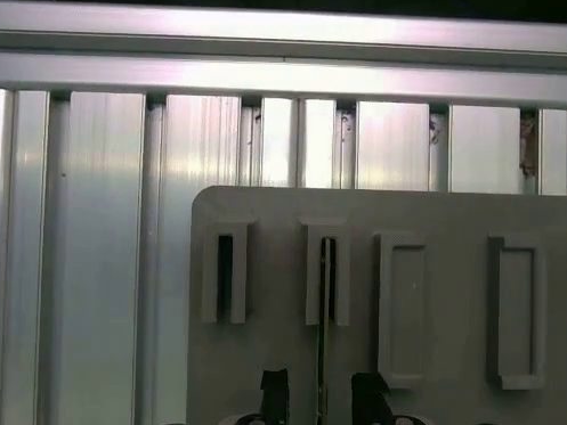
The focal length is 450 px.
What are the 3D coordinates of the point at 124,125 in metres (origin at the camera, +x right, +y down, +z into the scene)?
(-0.066, -0.036, 0.189)

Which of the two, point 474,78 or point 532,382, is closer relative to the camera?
point 532,382

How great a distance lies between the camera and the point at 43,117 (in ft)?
0.617

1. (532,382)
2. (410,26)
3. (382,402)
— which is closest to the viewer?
(382,402)

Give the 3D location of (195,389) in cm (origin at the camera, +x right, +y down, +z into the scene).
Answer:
(-3.5, 7.0, 17.8)

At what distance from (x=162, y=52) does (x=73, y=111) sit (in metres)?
0.044

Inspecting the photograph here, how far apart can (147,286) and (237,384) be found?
0.054 meters

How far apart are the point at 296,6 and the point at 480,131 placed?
95.2cm

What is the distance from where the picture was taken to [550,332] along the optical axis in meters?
0.181

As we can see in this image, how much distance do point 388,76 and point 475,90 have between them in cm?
3.8

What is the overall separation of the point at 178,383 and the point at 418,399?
3.80 inches

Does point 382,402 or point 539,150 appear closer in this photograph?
point 382,402

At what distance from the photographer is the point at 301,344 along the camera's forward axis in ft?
0.586

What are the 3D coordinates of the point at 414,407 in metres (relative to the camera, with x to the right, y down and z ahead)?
(0.052, 0.078, 0.178)

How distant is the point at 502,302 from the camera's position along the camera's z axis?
0.172 meters

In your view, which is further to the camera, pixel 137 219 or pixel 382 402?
pixel 137 219

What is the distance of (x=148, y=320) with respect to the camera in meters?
0.185

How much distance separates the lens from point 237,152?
0.189 meters

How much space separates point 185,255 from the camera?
0.186 meters

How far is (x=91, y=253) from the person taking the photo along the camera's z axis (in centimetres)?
18.6

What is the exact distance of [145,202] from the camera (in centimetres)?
18.8

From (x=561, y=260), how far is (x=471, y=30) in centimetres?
10.4

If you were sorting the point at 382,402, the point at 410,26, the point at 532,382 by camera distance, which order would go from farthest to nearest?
the point at 410,26 > the point at 532,382 > the point at 382,402
